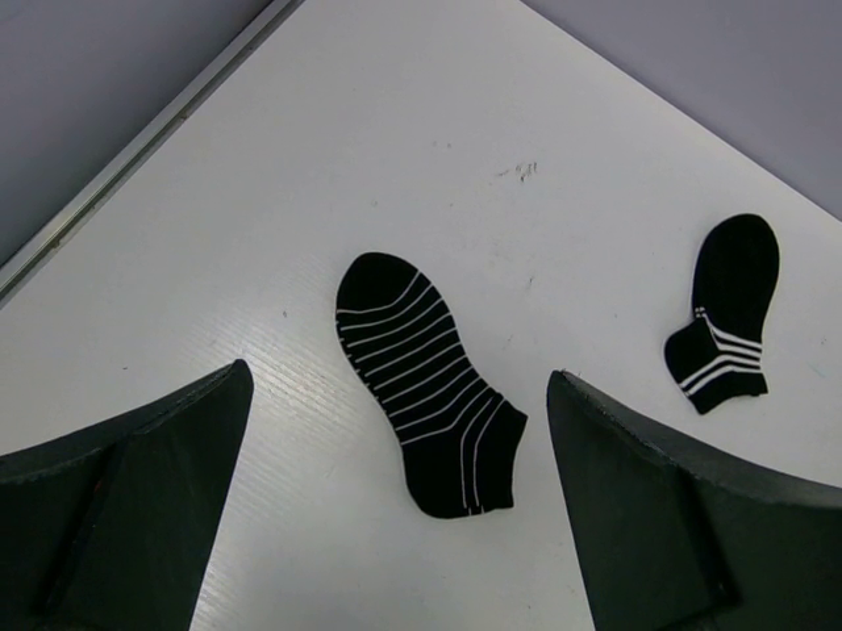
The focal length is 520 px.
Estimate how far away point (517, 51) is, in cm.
48.8
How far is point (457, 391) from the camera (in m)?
0.380
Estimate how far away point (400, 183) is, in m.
0.421
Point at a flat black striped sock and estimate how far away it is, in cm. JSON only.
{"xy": [428, 395], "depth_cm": 37.5}
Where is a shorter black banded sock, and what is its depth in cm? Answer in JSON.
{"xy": [726, 309], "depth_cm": 45.4}
